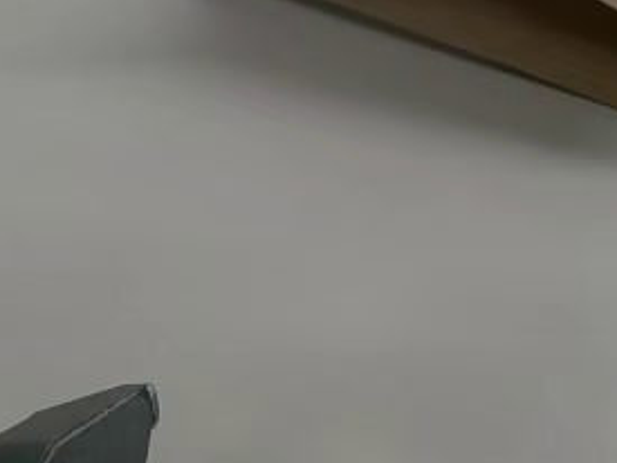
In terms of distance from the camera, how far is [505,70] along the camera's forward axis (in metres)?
0.227

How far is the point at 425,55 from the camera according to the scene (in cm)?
23.4

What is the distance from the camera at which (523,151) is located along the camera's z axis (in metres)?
0.212

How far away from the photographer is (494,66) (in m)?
0.229

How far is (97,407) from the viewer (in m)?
0.088

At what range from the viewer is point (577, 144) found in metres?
0.212
